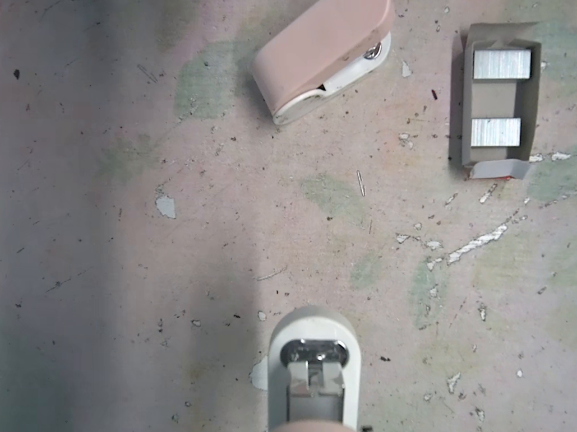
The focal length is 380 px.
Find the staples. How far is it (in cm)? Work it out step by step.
Location: (503, 63)
Edges: (473, 64), (530, 64)
Size in the image = 530 - 473 = 57 px
Actual size ~ 2.6 cm
Distance from the camera = focal length * actual size / size in the image = 380 * 2.6 / 57 = 17.3 cm
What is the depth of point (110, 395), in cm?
21.0
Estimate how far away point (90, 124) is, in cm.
19.7
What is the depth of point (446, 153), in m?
0.187
